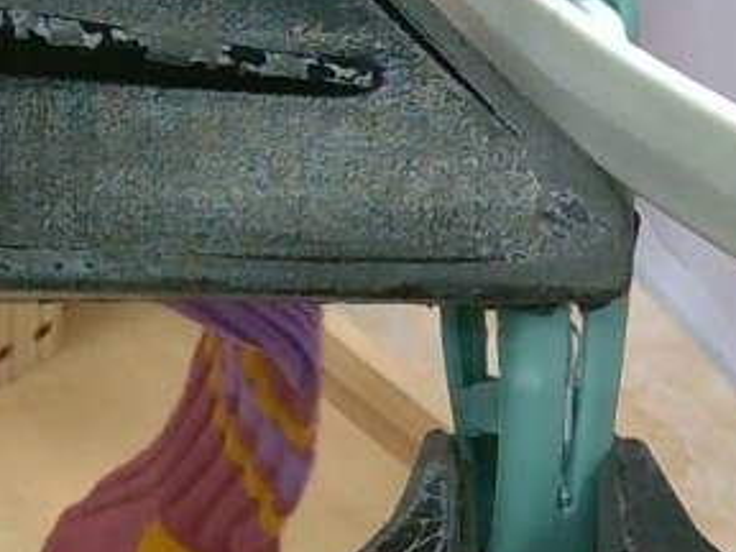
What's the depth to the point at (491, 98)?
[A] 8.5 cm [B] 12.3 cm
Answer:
B
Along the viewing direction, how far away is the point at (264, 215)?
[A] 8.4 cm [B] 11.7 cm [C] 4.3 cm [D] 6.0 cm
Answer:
B
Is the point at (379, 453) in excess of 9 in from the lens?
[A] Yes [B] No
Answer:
A
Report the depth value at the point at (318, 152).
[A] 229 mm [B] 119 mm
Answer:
B
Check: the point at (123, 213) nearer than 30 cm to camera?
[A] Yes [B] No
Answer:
A
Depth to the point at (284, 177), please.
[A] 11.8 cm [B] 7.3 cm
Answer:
A
